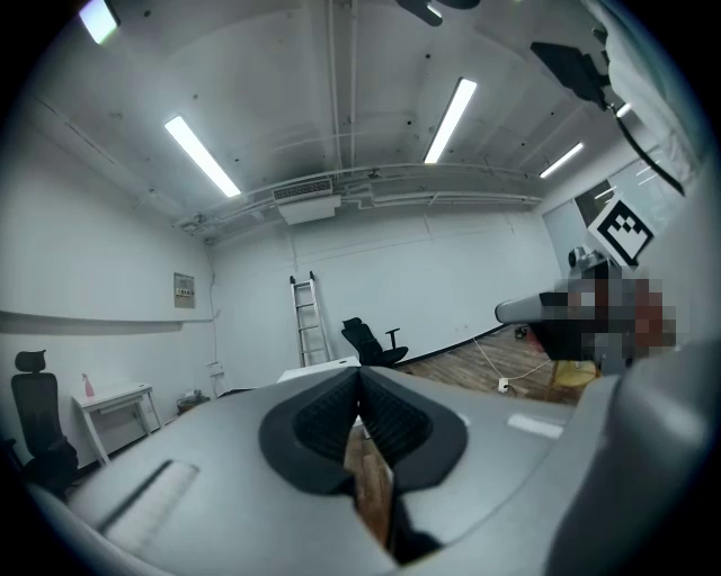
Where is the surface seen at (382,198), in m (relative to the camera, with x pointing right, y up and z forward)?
(0.357, 1.291, 2.298)

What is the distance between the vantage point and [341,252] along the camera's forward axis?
8.776 feet

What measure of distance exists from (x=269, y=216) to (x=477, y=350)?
3.984 meters

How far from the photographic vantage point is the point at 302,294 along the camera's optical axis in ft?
8.352

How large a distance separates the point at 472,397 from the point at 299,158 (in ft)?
8.871

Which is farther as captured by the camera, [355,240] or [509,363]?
[355,240]

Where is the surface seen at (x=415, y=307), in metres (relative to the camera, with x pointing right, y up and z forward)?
(0.912, -0.334, 2.622)

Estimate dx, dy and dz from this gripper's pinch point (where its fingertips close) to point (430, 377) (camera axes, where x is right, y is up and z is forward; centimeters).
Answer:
(90.9, -109.1, 178.5)

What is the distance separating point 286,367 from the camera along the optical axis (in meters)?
2.374

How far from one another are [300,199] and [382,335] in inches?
91.18

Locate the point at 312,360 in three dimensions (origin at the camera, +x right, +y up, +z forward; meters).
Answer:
(-0.688, -1.124, 2.417)

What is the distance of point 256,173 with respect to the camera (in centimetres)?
190.7

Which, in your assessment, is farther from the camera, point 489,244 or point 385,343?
point 489,244

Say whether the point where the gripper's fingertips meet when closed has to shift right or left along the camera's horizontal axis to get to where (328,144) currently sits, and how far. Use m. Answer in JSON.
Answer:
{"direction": "left", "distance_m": 0.383}

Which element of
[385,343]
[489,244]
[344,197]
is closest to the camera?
[344,197]

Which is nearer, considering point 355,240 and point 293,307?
point 293,307

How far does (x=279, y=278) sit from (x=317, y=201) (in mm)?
1303

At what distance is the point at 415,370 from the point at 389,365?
64.1 centimetres

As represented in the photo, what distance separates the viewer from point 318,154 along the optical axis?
1.928m

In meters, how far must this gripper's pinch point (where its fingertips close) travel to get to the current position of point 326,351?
2.325

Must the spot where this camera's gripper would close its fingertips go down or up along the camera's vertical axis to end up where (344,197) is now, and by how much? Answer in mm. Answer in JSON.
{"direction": "up", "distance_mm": 1335}

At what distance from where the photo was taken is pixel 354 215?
2.762 meters

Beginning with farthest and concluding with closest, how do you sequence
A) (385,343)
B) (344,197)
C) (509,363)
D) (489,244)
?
(489,244) → (385,343) → (344,197) → (509,363)

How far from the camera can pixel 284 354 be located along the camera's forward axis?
94.38 inches

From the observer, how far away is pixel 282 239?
8.668 feet

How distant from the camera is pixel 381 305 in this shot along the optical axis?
2597 millimetres

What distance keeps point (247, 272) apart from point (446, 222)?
365.5 centimetres
